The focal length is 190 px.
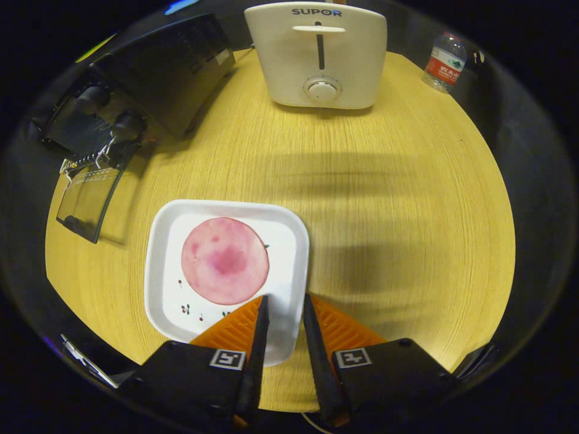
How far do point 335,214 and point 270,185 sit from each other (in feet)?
0.205

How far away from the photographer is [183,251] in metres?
0.153

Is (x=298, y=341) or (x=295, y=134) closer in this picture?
(x=298, y=341)

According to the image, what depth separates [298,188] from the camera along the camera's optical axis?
0.544ft

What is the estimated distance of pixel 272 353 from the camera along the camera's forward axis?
116 millimetres

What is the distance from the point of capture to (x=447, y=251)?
135 mm

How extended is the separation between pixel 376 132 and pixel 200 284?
24.7cm

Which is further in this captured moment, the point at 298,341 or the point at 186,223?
the point at 186,223

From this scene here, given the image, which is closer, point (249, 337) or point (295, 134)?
point (249, 337)

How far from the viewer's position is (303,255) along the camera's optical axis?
139 mm

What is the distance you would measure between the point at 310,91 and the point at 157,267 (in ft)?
0.814

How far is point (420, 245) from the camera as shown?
5.53 inches

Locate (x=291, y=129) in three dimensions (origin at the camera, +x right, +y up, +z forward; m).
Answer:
(0.002, 0.106, 0.188)

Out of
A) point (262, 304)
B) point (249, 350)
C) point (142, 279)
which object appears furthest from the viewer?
point (142, 279)

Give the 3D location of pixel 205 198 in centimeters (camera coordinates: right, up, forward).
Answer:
(-8.0, 2.0, 17.2)

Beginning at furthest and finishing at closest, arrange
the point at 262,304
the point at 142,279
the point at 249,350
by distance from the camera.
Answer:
the point at 142,279 > the point at 262,304 > the point at 249,350

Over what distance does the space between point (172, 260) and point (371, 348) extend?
173mm

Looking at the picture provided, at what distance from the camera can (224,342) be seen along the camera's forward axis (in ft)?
0.246

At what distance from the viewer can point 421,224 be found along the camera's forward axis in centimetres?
14.7

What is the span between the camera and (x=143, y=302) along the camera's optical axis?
142mm

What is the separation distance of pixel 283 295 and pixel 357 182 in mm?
125

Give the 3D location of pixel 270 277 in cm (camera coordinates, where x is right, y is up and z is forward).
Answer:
(-1.5, -5.3, 14.2)

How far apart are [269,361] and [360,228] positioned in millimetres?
147
